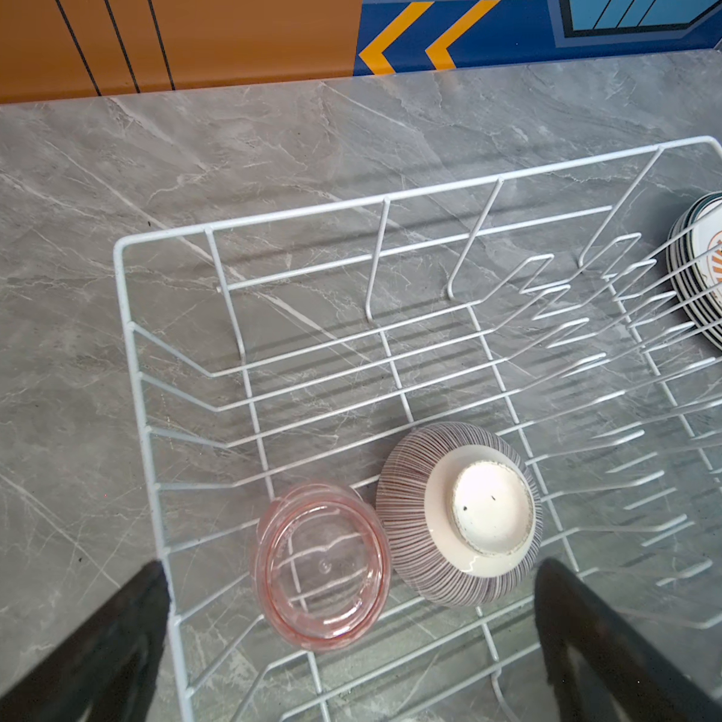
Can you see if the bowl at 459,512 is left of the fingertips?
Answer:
No
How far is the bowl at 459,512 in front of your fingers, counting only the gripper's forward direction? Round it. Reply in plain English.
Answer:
Around 4 inches to go.
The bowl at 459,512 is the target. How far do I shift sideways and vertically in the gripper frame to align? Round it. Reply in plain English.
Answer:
The gripper should go 2 inches to the right and 4 inches down.
